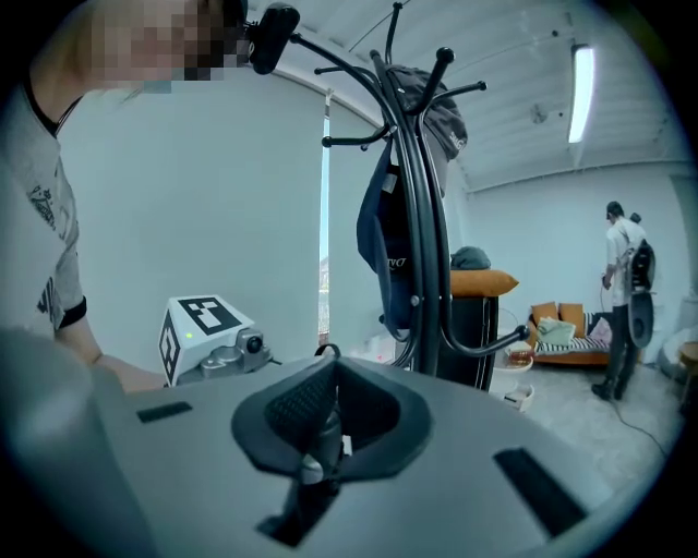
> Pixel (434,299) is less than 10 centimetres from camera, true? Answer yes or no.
No.
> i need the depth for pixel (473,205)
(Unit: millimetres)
2244 millimetres.
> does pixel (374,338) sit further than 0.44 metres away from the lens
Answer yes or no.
Yes.
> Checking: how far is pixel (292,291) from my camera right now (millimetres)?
709 millimetres.
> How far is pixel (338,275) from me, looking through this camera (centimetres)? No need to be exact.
85 centimetres.
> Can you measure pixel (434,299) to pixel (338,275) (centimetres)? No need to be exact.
69 centimetres.
